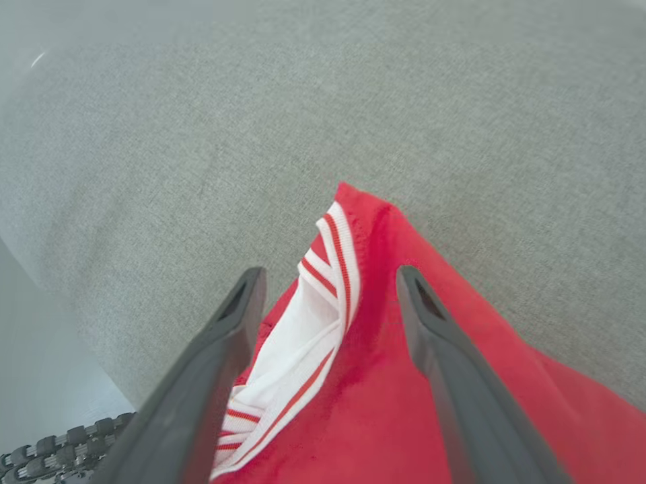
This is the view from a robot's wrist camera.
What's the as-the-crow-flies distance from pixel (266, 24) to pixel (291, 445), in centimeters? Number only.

30.4

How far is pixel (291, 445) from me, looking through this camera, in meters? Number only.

0.162

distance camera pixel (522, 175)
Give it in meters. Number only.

0.187

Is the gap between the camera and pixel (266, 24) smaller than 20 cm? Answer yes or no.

No.

